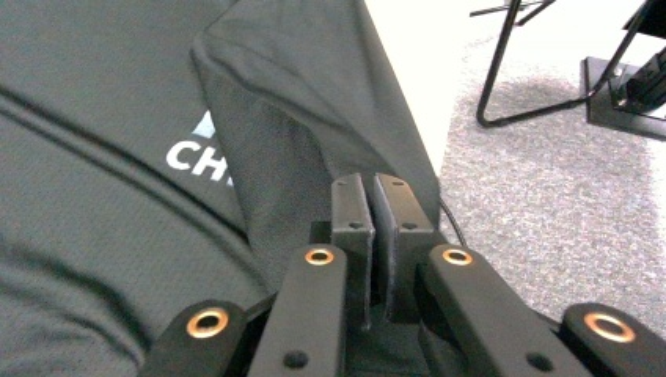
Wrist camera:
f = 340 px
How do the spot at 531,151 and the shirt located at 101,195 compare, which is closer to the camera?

The shirt located at 101,195

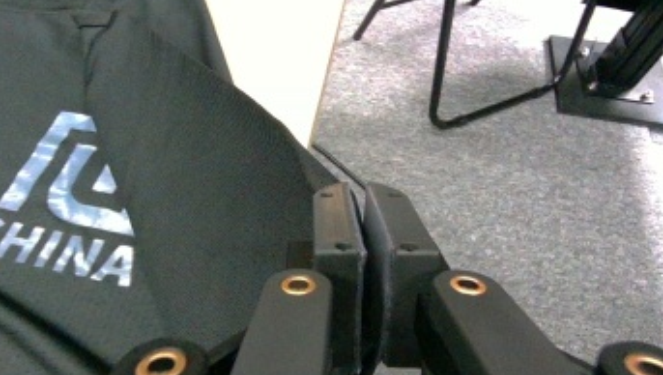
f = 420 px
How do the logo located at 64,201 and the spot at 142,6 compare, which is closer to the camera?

The logo located at 64,201

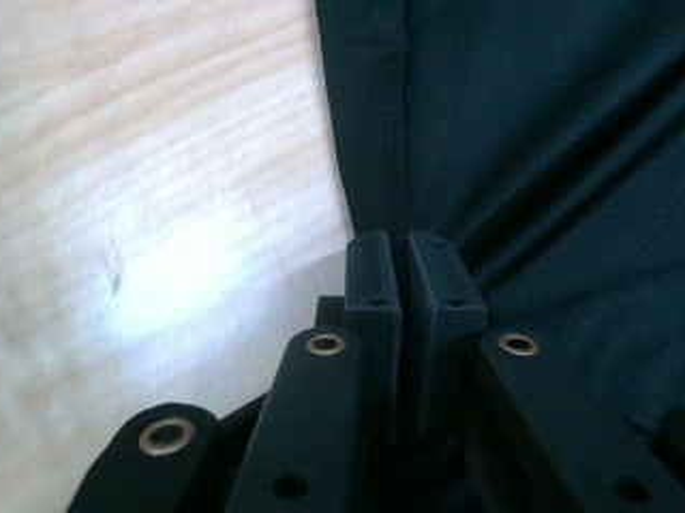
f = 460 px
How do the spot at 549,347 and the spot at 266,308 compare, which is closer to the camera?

The spot at 549,347

